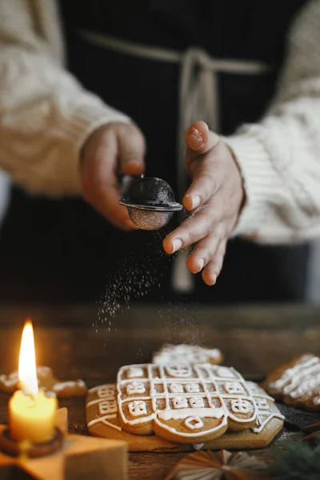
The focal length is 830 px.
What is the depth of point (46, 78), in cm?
88.4
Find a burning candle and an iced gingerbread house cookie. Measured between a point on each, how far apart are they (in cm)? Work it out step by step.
Burning candle: pixel (30, 398), depth ≈ 52.8 cm
Iced gingerbread house cookie: pixel (182, 408), depth ≈ 61.7 cm
Gap in the image plane ≈ 10.2 cm
Depth gap = 61.7 − 52.8 = 8.9 cm
Straight-line distance = √(gap in the image plane² + depth gap²) = √(10.2² + 8.9²) = 13.5 cm
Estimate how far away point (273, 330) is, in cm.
91.1
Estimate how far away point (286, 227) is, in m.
0.84
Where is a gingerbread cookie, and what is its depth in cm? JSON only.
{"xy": [230, 439], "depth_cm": 61.0}
